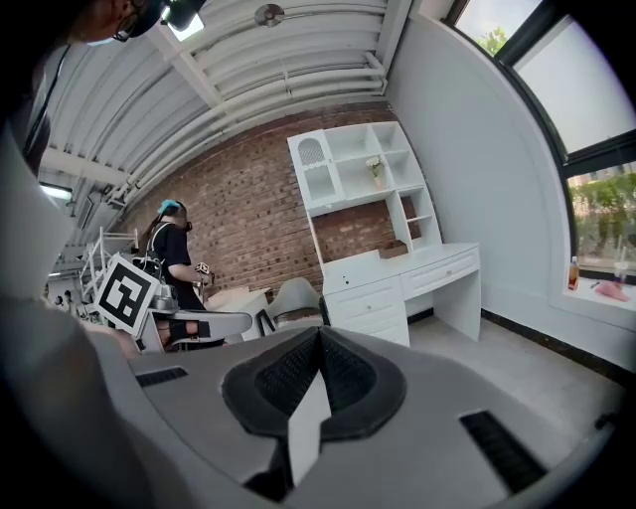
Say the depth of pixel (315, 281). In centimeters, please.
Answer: 140.8 cm
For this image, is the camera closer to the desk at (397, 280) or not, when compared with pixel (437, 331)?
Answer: yes
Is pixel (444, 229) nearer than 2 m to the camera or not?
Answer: yes
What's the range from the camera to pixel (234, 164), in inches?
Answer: 55.4 in
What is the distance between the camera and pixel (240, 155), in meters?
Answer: 1.401 m
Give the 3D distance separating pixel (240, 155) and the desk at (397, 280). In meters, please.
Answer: 1.914 m
